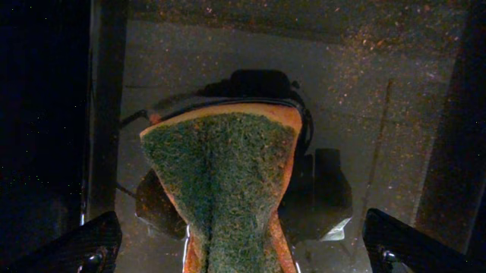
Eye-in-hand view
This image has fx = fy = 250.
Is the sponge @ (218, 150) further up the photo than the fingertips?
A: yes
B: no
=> A
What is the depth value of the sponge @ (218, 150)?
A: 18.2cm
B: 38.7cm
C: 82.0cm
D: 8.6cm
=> D
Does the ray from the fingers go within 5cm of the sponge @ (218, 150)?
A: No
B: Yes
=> B
